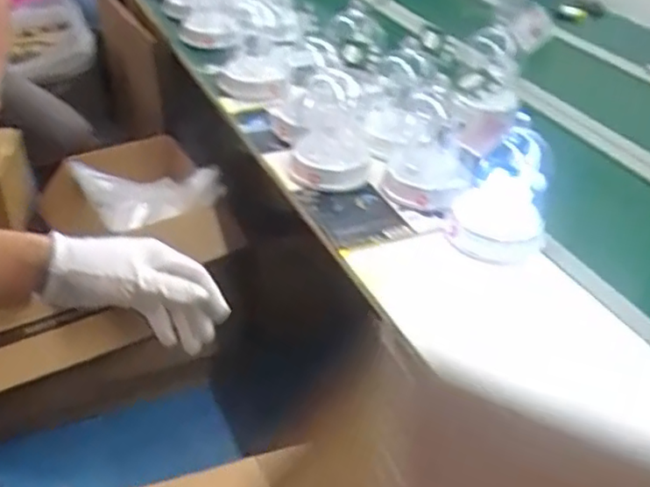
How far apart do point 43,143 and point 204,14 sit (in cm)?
55.2

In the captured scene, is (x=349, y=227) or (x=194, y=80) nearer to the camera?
(x=349, y=227)

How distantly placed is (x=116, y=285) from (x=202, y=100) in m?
1.238

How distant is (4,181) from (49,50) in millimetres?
1075

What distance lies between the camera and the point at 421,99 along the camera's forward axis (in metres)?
1.091

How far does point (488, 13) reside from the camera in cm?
218.9

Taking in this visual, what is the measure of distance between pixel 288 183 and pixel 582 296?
20.39 inches

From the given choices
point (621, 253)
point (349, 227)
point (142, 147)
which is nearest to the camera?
point (349, 227)

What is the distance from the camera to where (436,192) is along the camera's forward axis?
107.9 cm

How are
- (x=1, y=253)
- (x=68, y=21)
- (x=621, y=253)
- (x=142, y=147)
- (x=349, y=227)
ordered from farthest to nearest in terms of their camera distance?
(x=68, y=21) > (x=142, y=147) > (x=1, y=253) > (x=621, y=253) > (x=349, y=227)

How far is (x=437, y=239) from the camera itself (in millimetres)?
1018

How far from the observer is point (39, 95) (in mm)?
1761

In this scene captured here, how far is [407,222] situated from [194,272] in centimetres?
56.4

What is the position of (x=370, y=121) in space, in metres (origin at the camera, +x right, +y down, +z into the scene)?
(0.088, -0.239, 1.258)

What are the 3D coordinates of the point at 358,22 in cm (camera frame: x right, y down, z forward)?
(7.2, -47.5, 138.4)

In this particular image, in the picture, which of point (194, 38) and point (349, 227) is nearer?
point (349, 227)

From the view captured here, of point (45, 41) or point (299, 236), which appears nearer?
point (299, 236)

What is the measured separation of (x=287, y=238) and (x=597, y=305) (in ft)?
2.947

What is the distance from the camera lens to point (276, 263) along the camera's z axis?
5.707ft

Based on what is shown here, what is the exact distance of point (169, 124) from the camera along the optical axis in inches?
71.37

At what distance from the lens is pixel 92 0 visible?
7.252 ft

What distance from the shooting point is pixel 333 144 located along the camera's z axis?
118.5cm

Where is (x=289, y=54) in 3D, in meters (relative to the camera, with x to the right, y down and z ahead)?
(-0.075, -0.398, 1.357)
